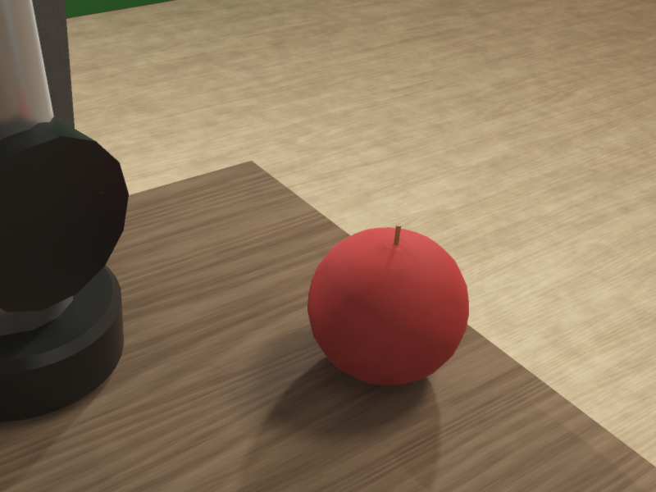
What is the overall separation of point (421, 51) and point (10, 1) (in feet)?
8.996

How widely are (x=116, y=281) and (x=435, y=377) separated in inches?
6.41

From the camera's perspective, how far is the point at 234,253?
22.07 inches

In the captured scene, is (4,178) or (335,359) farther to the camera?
(335,359)

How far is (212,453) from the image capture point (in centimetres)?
43.0

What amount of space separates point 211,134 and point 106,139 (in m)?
0.257

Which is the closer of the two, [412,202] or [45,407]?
[45,407]

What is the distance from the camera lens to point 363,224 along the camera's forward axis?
2.155 metres

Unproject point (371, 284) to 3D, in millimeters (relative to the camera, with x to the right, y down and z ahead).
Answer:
(19, 17, 435)

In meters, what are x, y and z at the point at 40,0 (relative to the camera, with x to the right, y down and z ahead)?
(-0.248, -0.212, 0.846)

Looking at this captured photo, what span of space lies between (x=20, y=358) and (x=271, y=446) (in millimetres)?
115

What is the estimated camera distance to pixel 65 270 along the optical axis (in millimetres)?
418

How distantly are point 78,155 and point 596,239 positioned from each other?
6.253 feet

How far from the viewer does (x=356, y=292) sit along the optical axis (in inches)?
17.19

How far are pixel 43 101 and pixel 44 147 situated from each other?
24 mm

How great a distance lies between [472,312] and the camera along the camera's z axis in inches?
75.24

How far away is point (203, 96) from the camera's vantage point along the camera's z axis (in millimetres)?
2642

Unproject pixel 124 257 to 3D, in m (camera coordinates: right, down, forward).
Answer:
(-0.114, 0.006, 0.550)

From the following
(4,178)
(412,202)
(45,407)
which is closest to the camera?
(4,178)

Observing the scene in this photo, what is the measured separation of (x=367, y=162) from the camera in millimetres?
2394

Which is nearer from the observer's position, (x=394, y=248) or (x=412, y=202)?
(x=394, y=248)

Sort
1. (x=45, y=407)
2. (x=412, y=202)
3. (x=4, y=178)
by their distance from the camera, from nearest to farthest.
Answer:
(x=4, y=178)
(x=45, y=407)
(x=412, y=202)

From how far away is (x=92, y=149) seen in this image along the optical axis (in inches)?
15.79
